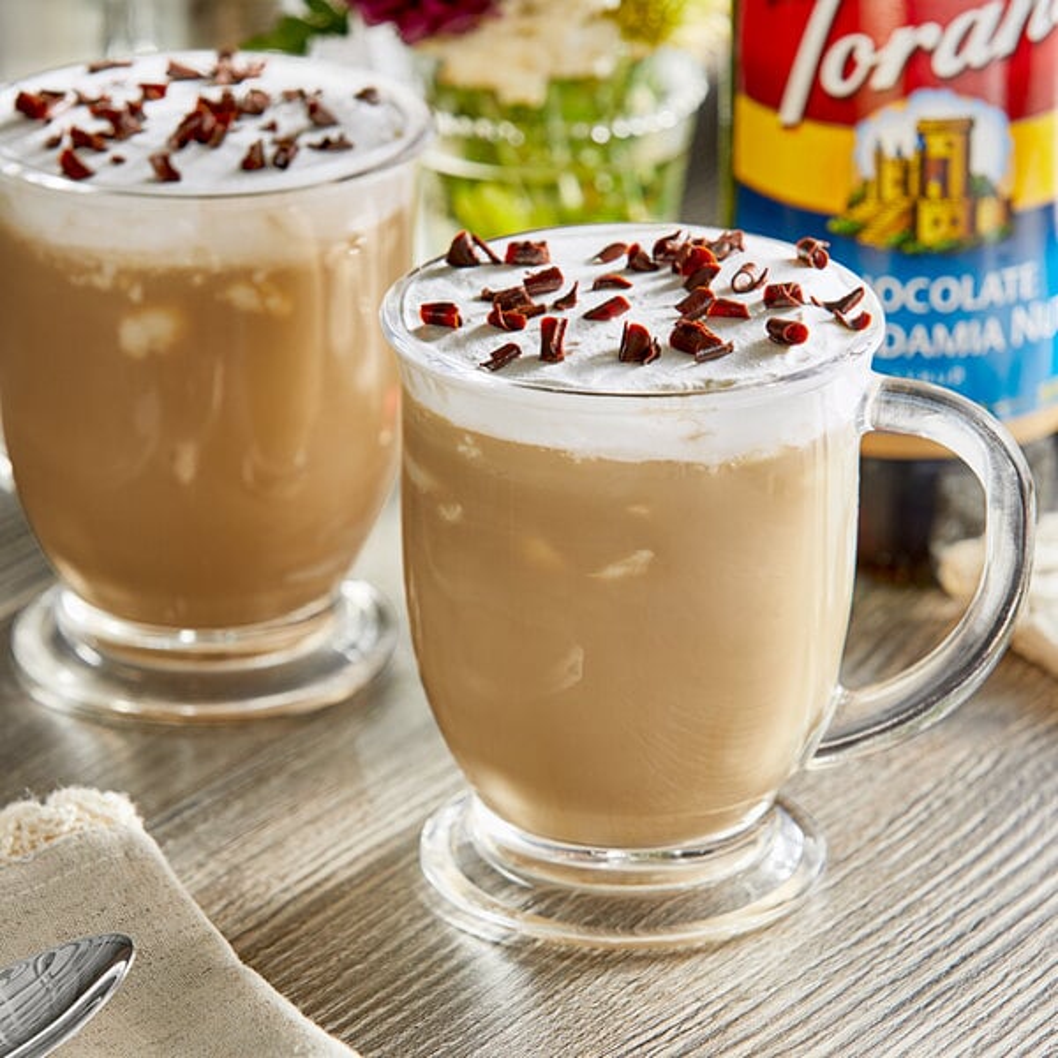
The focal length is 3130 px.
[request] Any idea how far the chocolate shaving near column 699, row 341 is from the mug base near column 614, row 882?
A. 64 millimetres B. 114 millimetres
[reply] B
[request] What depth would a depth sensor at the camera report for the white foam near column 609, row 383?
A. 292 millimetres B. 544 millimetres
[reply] B
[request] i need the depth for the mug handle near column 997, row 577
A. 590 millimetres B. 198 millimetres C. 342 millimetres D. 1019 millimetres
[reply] A
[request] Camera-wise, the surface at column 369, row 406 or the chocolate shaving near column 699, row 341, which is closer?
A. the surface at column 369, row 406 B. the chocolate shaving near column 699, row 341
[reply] B
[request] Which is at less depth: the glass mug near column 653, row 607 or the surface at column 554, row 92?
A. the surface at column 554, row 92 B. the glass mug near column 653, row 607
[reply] B
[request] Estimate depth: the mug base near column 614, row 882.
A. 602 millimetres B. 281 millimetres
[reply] A
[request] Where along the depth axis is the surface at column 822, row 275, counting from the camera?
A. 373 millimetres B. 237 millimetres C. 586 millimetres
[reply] C
